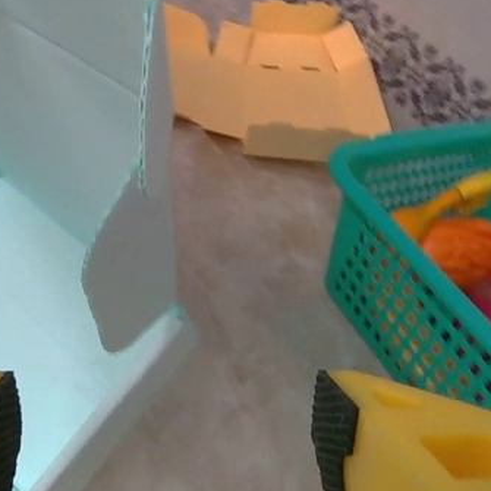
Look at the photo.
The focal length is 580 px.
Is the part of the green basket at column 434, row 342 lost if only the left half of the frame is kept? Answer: yes
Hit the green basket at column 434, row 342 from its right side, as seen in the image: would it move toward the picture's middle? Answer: yes
